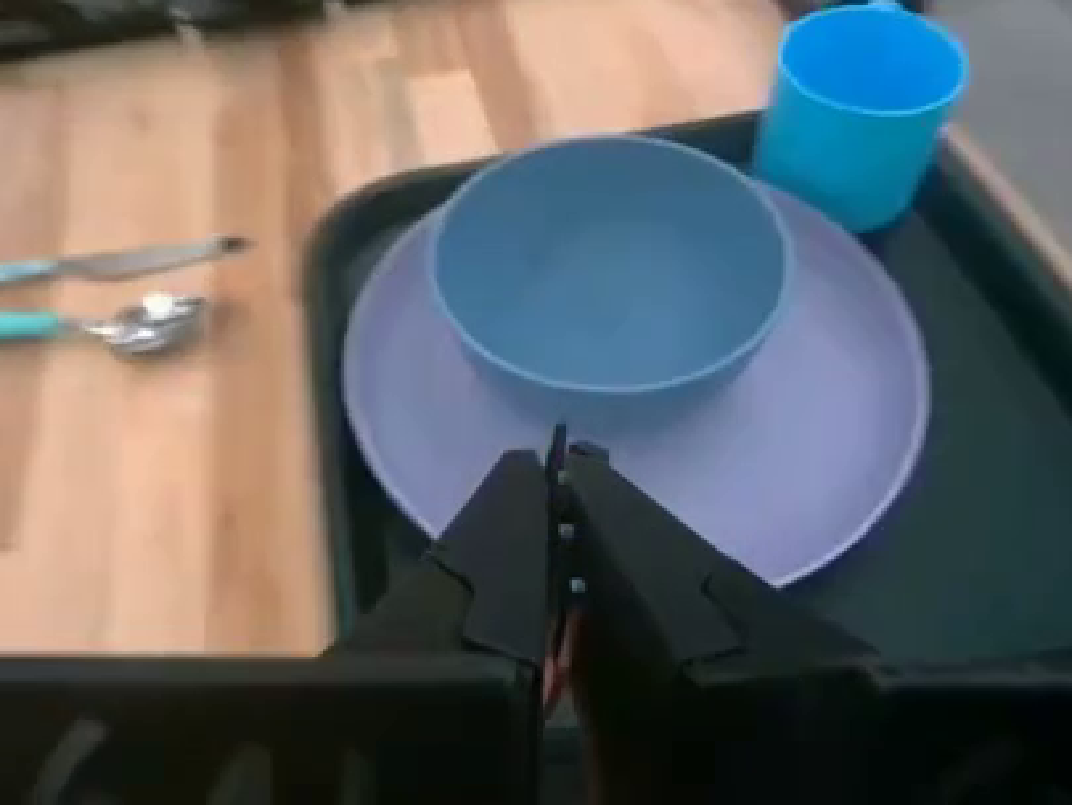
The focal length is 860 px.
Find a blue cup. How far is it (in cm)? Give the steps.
Location: (869, 86)
Edge pixels: (807, 199), (902, 10)
Size in pixels = √((902 - 807)² + (199 - 10)²) = 212 px
True size ≈ 10.5 cm
Distance from the camera = focal length × true size / size in pixels = 860 × 10.5 / 212 = 42.6 cm
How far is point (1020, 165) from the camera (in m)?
1.744
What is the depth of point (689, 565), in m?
0.073
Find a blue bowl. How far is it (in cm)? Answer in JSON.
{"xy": [610, 244], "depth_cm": 42.5}
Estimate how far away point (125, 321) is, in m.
0.459
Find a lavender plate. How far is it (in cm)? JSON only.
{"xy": [782, 464], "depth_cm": 36.8}
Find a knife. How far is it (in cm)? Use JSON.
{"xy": [104, 266], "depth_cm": 49.3}
